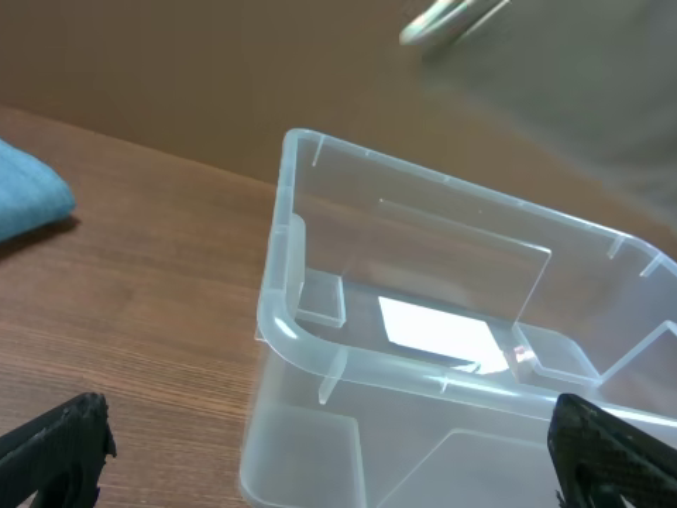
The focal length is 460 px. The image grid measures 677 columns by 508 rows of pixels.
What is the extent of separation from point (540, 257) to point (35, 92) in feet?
1.975

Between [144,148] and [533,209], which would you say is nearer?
[533,209]

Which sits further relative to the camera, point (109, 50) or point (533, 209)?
point (109, 50)

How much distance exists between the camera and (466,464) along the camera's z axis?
219 millimetres

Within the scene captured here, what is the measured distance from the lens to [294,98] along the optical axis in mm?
553

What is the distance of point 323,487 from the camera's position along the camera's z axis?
0.758 feet

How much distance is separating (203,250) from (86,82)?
0.281 metres

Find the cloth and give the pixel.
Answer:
(614, 85)

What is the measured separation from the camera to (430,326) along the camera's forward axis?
43.8 centimetres

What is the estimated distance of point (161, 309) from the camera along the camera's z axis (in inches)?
13.62

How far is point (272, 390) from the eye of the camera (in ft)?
0.661

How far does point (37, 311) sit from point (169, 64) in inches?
13.40

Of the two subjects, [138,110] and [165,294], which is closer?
[165,294]

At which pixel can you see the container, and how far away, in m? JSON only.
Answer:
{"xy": [305, 339], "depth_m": 0.170}

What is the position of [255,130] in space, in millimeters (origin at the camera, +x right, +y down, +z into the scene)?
(-103, -154, 572)

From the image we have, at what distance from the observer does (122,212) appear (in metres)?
0.438

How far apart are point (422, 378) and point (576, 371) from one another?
1.169 feet

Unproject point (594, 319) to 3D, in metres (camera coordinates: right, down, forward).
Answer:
(0.273, 0.070, 0.489)

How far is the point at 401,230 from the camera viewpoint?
0.442m
